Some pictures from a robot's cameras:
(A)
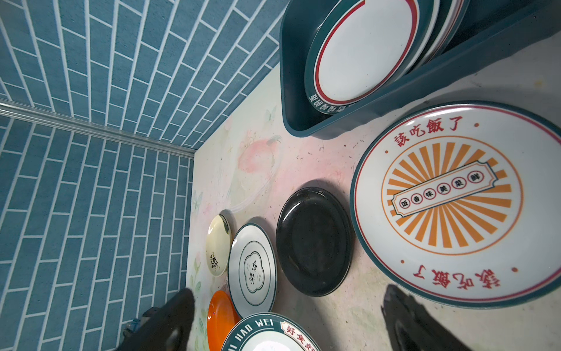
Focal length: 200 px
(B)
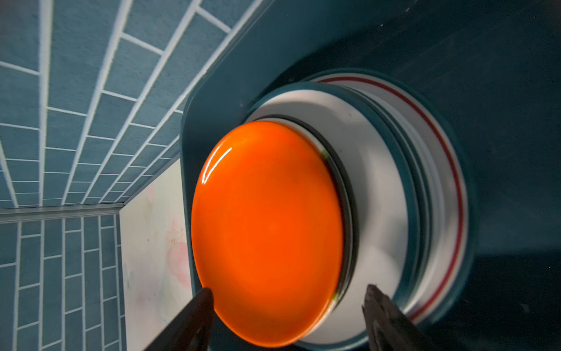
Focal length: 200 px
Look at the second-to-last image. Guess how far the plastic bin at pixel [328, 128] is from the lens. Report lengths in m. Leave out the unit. 0.255
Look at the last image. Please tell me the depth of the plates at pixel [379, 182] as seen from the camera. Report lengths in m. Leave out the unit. 0.109
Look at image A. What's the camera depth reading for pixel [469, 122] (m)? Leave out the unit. 0.194
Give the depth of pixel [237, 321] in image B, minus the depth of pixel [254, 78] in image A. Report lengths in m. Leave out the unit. -0.396
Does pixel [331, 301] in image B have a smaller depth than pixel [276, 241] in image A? Yes.
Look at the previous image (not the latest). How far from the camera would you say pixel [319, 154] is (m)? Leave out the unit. 0.338
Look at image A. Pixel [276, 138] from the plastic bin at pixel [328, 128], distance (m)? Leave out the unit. 0.194
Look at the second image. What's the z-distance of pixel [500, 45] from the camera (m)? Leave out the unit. 0.115
